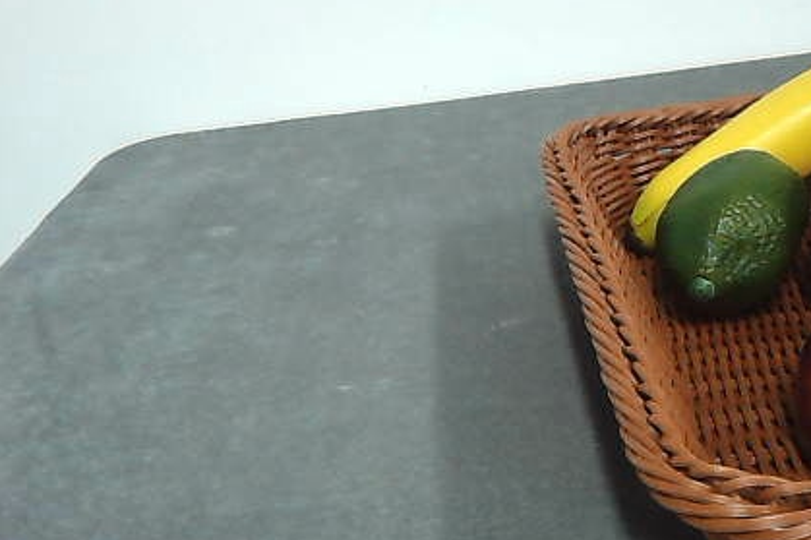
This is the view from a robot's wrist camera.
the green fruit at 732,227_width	5.3 centimetres
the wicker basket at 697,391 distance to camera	32.7 centimetres
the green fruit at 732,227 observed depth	33.7 centimetres
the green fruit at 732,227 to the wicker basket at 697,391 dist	6.6 centimetres
